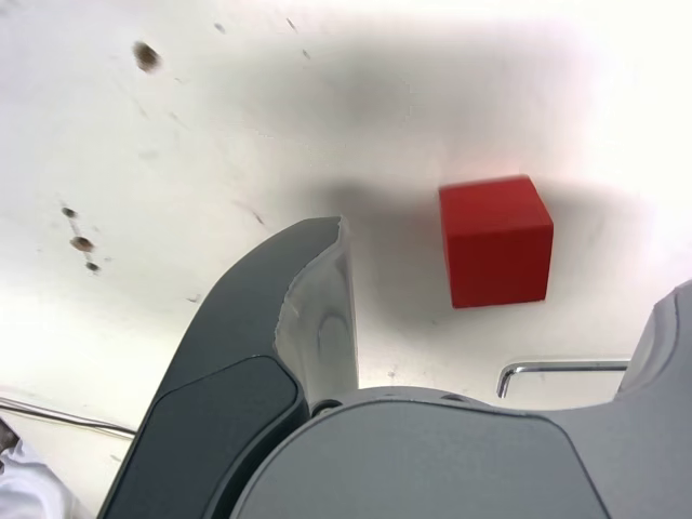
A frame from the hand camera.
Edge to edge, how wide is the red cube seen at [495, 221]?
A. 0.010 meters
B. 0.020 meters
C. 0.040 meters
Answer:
C. 0.040 meters
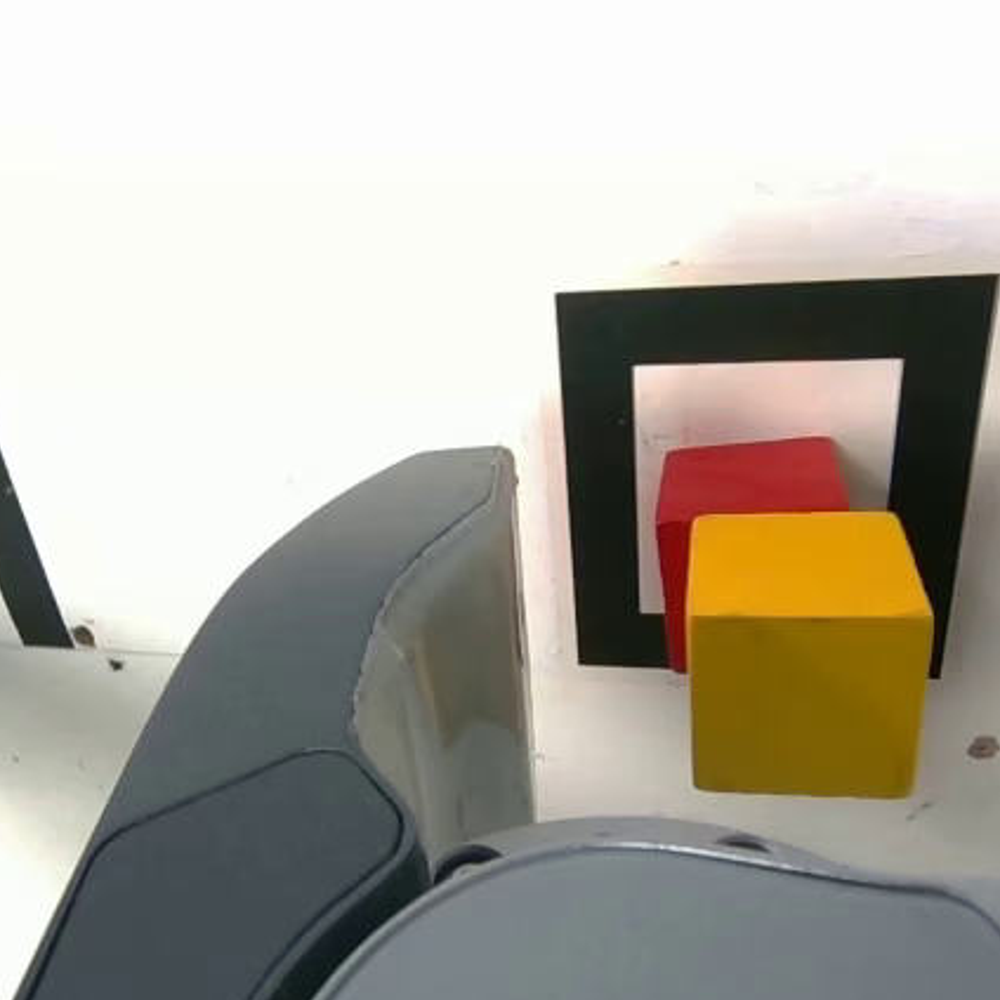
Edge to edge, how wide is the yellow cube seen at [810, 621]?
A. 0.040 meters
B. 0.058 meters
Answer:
A. 0.040 meters
